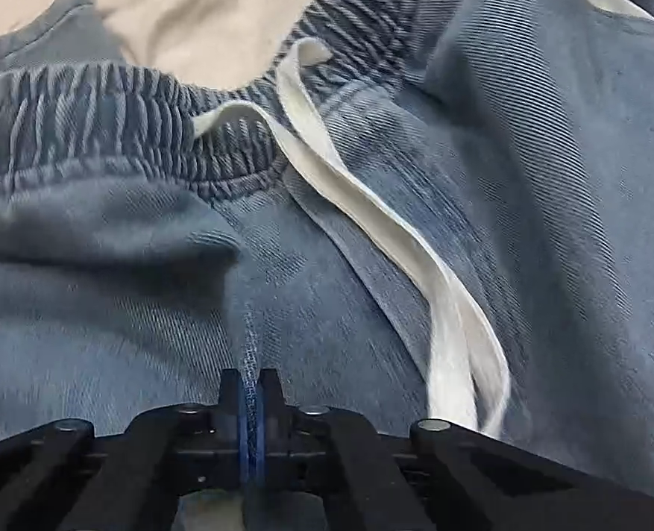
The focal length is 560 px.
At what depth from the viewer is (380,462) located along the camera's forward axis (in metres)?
0.081

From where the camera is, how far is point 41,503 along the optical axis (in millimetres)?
63

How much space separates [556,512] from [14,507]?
70 mm

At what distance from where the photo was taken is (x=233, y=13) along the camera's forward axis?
0.845 feet

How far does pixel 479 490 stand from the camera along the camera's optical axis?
0.235 ft

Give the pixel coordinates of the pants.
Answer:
(555, 195)

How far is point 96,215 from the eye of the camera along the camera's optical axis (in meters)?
0.133

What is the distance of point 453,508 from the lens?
0.242 ft

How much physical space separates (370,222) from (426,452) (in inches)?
2.95

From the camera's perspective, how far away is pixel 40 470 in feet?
0.222

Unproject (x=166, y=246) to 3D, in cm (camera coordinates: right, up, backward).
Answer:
(-4.1, 0.5, -13.6)

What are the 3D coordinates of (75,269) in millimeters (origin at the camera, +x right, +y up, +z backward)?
(-65, -1, -133)

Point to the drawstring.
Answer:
(406,256)

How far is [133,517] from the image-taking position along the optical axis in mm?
60
